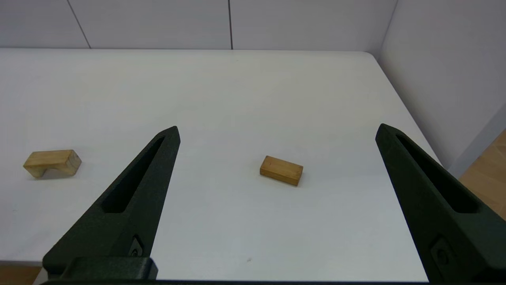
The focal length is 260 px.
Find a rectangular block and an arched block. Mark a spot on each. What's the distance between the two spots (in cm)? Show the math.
Rectangular block: pixel (281, 170), depth ≈ 35.5 cm
Arched block: pixel (51, 162), depth ≈ 36.7 cm
Difference across the image ≈ 33.3 cm
Depth difference = 36.7 - 35.5 = 1.2 cm
Distance = sqrt(difference across the image^2 + depth difference^2) = sqrt(33.3^2 + 1.2^2) = 33.3 cm
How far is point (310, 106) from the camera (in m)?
0.501
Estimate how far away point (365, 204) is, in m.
0.346
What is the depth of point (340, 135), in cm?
44.3
